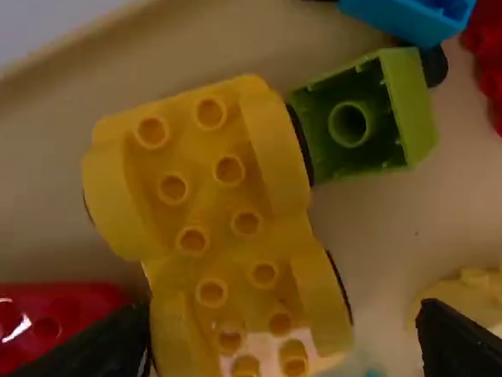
In camera coordinates, the yellow block seen at (197,189) has a depth of 4 in.
To grasp the yellow block seen at (197,189), the jaws have to slide left.
Pointing the TCP at the yellow block seen at (197,189) means moving it in the image up.
